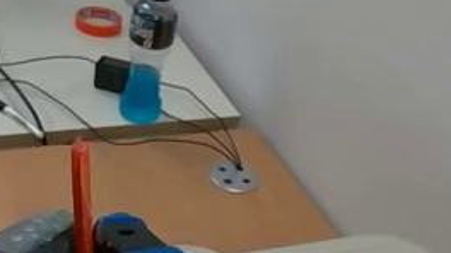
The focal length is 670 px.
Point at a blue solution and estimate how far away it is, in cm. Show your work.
Location: (139, 103)
Opposite edges: (140, 65), (140, 123)
Apparent size = 123 - 65 = 58 px
True size ≈ 9.2 cm
Depth = focal length × true size / apparent size = 670 × 9.2 / 58 = 106.3 cm
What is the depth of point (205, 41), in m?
1.262
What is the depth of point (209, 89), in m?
1.185
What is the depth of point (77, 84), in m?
1.133
